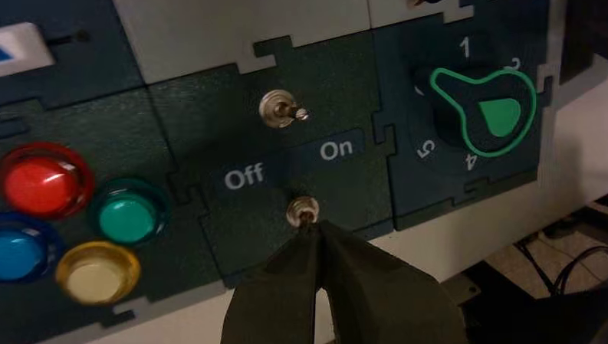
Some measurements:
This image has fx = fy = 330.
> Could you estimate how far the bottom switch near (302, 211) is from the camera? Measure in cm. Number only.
17
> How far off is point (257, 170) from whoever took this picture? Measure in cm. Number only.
16
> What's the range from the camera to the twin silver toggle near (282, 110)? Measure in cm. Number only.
14
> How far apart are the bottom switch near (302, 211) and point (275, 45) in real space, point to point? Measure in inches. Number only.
3
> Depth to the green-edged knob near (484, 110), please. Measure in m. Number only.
0.16
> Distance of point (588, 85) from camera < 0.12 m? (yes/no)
No.
